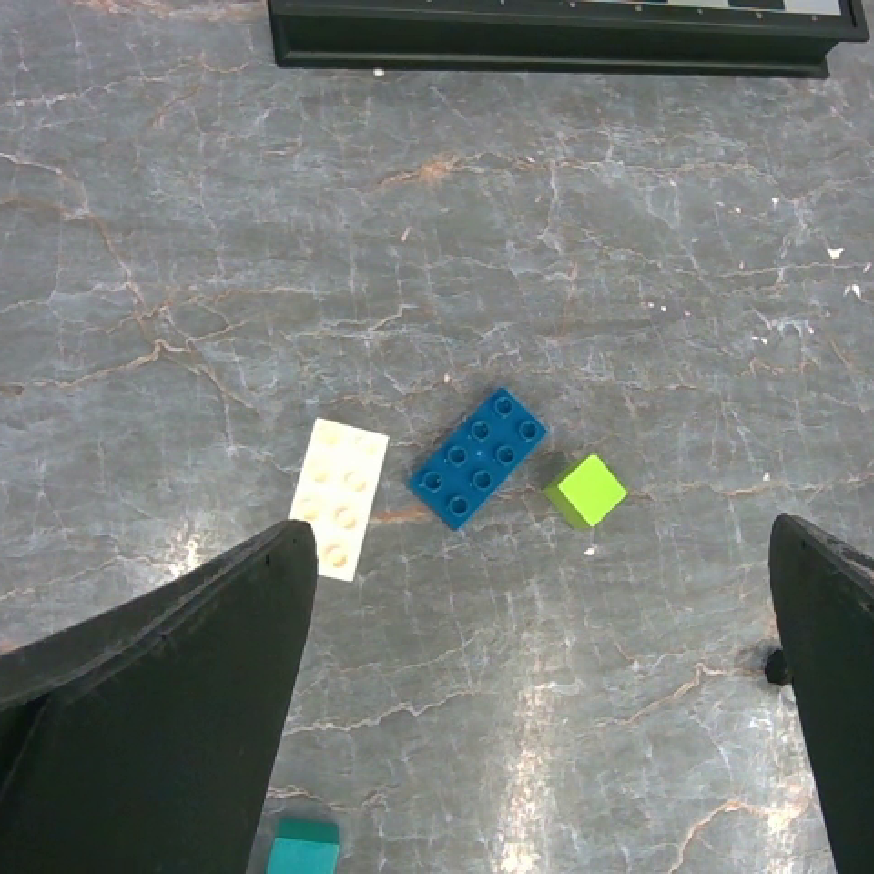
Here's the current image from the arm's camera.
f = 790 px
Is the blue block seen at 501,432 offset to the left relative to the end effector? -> yes
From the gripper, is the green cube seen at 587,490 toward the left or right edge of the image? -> right
